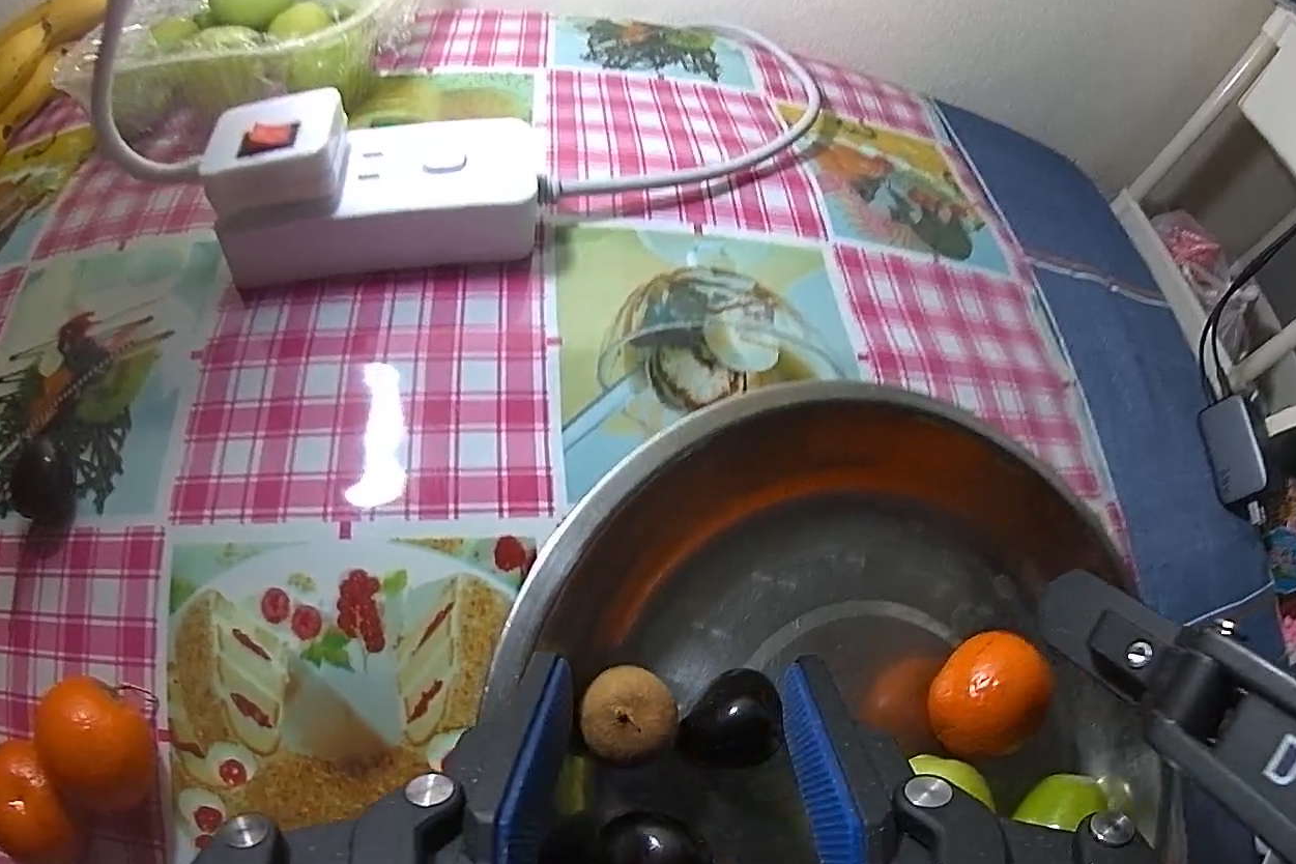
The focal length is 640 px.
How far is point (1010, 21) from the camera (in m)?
0.31
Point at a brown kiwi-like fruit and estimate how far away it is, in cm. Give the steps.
Location: (628, 711)
Opposite edges: (604, 670), (648, 757)
Span in pixels = √((648 − 604)² + (757 − 670)²) = 97 px
Physical span ≈ 2.3 cm
Distance = focal length × physical span ÷ span in pixels = 640 × 2.3 ÷ 97 = 15.2 cm
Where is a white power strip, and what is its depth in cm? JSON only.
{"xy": [306, 196], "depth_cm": 15.9}
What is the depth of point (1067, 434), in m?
0.25
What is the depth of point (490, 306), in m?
0.20
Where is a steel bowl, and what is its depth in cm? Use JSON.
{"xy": [864, 527], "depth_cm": 20.0}
